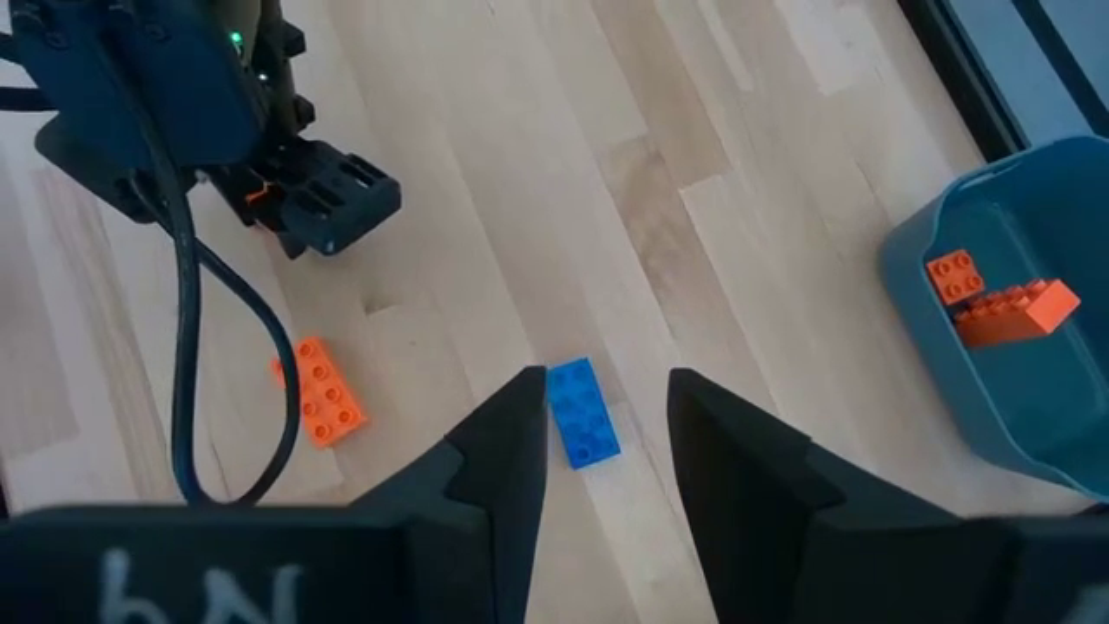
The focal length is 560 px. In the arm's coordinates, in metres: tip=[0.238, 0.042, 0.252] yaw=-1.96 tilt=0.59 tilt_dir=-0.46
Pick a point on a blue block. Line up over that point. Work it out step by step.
Blue block: pixel (576, 399)
Going straight down, the gripper lands at: (546, 433)
Error right in the image ≈ 0.019 m
Error up in the image ≈ 0.021 m
Image right, in the arm's axes = (cos(yaw), sin(yaw)) = (cos(-1.96), sin(-1.96)) = (-0.379, -0.925)
Image up, in the arm's axes = (-sin(yaw), cos(yaw)) = (0.925, -0.379)
Move = error right * image right + error up * image up = 0.019 * (-0.379, -0.925) + 0.021 * (0.925, -0.379) = (0.012, -0.026) m
Goal = tip + move = (0.238, 0.042) + (0.012, -0.026) = (0.250, 0.016) m
Distance to move = sqrt(0.012^2 + (-0.026)^2) = 0.029 m
Lined up already (within 0.02 m)? 0.029 >= 0.02, so no
